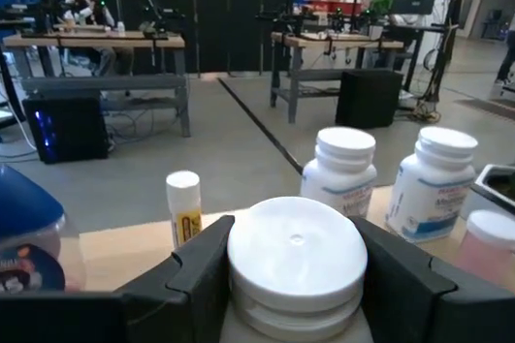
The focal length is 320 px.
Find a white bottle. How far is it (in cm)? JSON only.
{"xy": [436, 174], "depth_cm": 22.7}
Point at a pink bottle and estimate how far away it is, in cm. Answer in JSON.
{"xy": [495, 233], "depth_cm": 17.2}
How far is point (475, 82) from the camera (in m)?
5.158
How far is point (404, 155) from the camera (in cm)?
284.8
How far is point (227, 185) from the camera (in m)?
2.171
